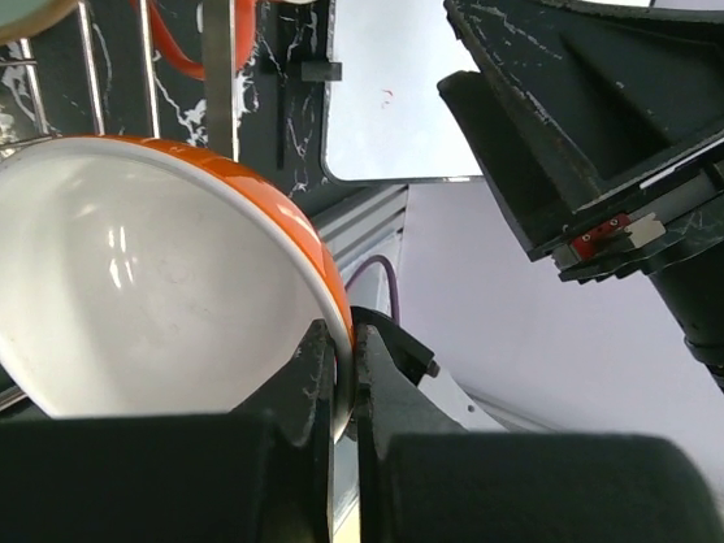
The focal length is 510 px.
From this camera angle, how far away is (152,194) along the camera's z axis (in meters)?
0.15

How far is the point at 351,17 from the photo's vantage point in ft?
1.18

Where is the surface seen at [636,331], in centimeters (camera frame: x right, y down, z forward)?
(30.7, 6.8, 56.9)

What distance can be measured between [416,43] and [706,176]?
289mm

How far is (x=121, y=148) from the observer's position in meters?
0.12

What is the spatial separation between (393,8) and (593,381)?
486 mm

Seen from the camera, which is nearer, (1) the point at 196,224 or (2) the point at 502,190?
(1) the point at 196,224

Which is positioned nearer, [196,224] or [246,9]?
[196,224]

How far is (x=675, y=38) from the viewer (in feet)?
0.47

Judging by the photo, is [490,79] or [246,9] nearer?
[490,79]

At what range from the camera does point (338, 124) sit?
39.5 cm

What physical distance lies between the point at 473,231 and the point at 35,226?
1.743 ft

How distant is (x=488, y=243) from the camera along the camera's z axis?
0.62 m

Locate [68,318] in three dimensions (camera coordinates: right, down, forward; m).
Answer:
(-0.094, 0.015, 0.160)

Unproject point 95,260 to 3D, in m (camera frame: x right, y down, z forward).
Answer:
(-0.085, -0.004, 0.159)

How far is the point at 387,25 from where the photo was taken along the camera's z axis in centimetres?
37.2

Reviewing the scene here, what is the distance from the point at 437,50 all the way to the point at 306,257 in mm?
330

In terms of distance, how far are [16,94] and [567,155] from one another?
0.735 ft

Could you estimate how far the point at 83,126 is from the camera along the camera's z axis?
0.808ft

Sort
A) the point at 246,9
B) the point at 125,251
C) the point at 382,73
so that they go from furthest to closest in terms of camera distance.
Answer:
the point at 382,73, the point at 246,9, the point at 125,251

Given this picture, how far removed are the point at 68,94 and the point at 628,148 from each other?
0.24 metres

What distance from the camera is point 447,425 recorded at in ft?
0.25

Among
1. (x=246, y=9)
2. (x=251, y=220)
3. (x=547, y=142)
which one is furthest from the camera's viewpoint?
(x=246, y=9)
